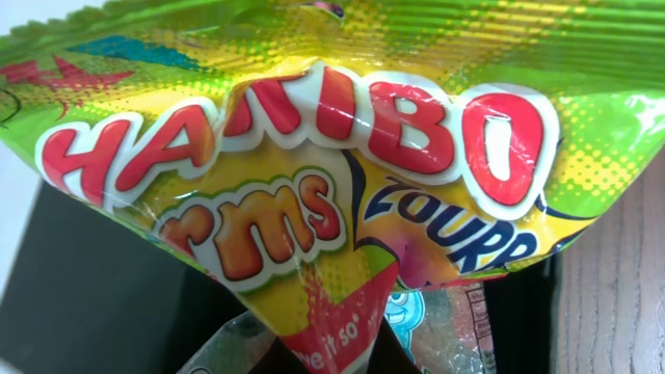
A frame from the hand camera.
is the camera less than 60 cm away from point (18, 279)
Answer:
yes
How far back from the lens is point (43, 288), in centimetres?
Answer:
23.9 cm
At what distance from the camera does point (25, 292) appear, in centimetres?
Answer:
24.8 cm
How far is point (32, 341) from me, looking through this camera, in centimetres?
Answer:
23.0 cm
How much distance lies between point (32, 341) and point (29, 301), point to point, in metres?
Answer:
0.030 m
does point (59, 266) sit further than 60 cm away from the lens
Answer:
no
